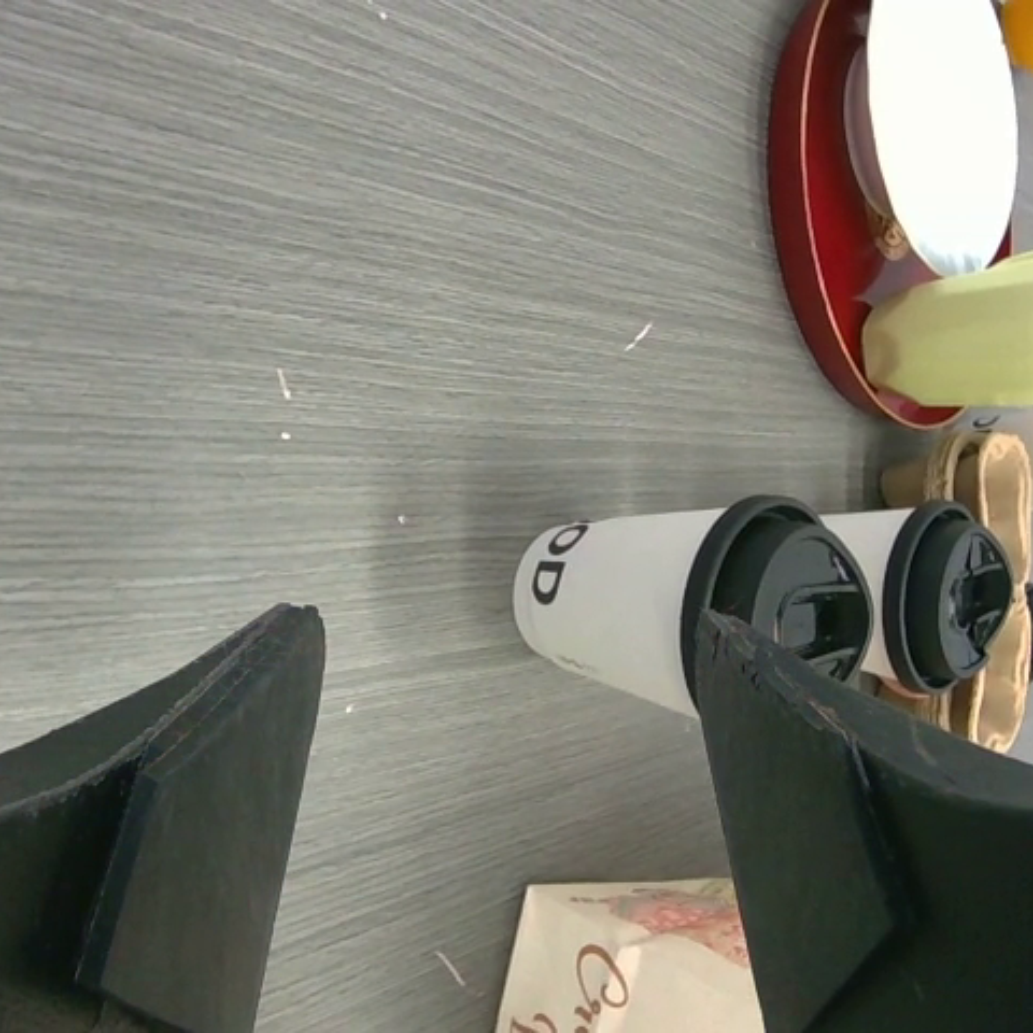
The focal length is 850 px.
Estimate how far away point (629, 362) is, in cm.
40.5
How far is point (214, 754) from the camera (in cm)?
9.5
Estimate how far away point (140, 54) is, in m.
0.256
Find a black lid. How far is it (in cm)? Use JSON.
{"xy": [945, 592], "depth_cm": 36.1}
